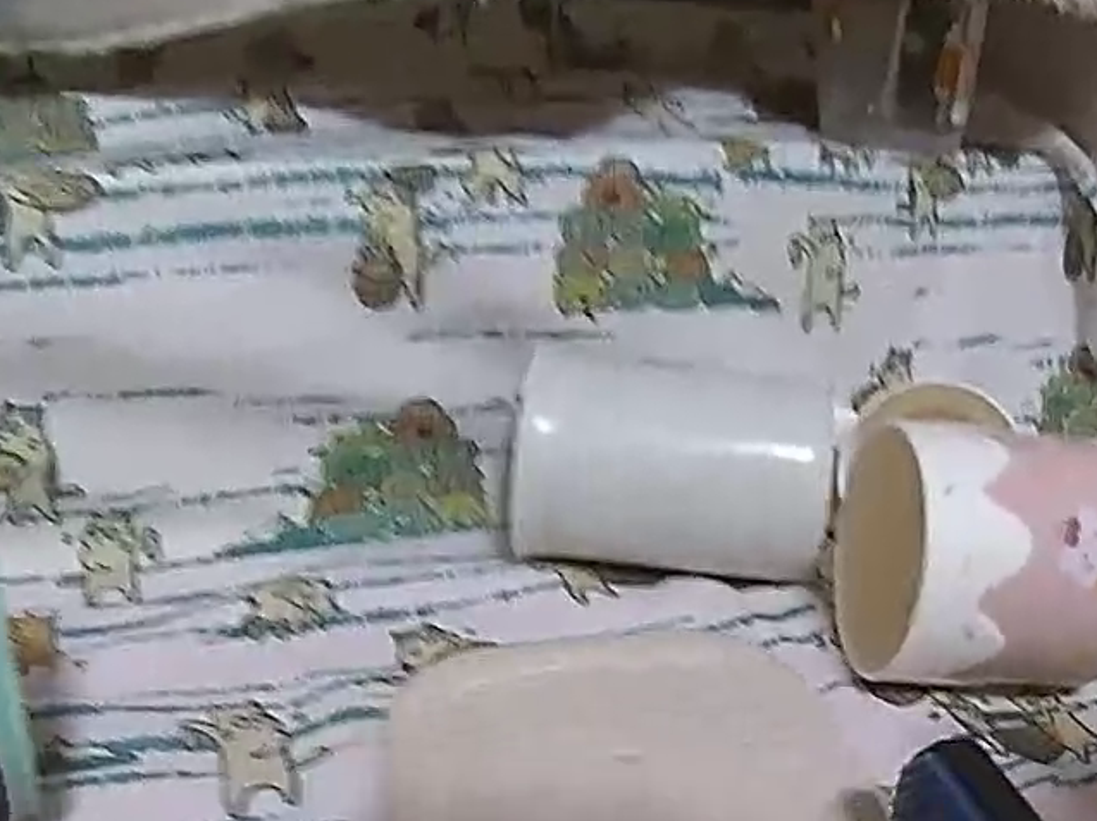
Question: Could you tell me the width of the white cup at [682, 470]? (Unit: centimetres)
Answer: About 7.2 cm.

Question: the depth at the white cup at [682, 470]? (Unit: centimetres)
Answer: About 36.0 cm.

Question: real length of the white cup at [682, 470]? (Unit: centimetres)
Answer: About 11.3 cm.

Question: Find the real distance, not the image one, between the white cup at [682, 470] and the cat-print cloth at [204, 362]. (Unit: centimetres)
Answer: About 17.6 cm.

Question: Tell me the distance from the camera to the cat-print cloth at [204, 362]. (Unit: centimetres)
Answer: About 38.2 cm.

